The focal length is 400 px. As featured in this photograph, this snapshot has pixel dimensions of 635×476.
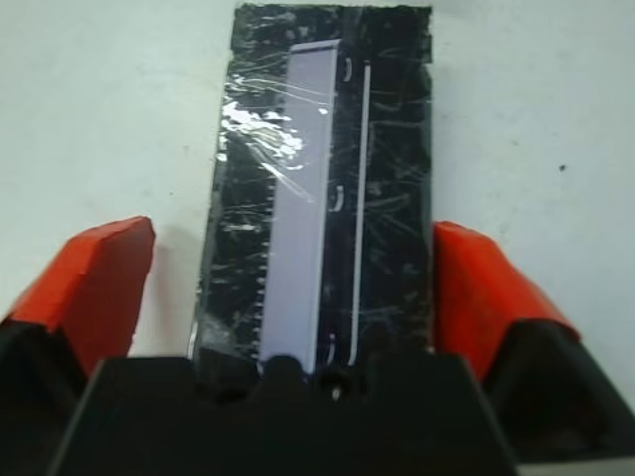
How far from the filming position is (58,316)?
0.071m

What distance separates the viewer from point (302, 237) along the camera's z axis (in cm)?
10.1

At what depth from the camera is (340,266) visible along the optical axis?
0.099 m

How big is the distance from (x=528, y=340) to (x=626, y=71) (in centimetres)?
11.8

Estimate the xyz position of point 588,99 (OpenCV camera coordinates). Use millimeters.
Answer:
(87, -44, 141)

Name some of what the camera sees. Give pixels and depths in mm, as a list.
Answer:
- lid (329,131): 108 mm

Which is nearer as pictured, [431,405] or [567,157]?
[431,405]

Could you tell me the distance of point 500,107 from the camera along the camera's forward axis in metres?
0.139

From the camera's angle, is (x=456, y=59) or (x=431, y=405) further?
(x=456, y=59)

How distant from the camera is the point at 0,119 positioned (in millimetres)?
134

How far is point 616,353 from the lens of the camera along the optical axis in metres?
0.120

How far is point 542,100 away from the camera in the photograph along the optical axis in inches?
5.53

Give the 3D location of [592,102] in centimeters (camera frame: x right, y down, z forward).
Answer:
(8.9, -4.3, 14.1)

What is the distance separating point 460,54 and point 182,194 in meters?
0.104

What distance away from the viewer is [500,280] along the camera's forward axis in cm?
8.7

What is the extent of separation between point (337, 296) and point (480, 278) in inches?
1.23

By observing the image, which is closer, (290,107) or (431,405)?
(431,405)

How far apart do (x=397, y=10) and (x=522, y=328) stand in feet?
0.297
